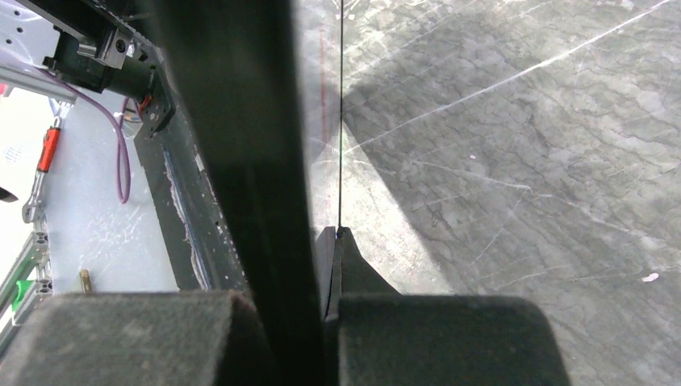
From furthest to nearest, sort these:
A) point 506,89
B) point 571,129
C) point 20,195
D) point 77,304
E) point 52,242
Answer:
point 20,195 → point 52,242 → point 506,89 → point 571,129 → point 77,304

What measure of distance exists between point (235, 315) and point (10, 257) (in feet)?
3.675

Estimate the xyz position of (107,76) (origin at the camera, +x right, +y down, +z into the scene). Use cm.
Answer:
(-35.0, -17.5, 52.5)

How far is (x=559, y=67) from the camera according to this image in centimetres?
24.3

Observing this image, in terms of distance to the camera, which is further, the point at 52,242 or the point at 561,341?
the point at 52,242

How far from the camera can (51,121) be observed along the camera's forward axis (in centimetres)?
86.5

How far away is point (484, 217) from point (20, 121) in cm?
118.4

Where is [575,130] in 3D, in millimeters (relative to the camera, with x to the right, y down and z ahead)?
(159, -42, 232)

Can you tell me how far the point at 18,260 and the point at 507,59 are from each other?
1034 mm

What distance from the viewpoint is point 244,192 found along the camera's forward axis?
1.87 inches

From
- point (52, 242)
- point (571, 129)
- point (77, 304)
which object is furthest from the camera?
point (52, 242)

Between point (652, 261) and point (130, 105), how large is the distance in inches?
28.57

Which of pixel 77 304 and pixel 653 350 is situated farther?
pixel 653 350

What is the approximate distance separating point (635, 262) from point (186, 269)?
45.1 centimetres

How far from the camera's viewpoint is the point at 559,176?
9.18 inches

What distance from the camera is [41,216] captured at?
813 millimetres

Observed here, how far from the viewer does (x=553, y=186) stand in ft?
0.769

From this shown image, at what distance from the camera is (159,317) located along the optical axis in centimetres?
3.4

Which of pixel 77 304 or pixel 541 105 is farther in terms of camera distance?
pixel 541 105

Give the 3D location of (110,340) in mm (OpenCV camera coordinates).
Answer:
(-21, 14, 33)

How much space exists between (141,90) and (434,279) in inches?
21.63

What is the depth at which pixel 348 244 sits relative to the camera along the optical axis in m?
0.123

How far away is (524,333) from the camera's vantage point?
0.108 feet
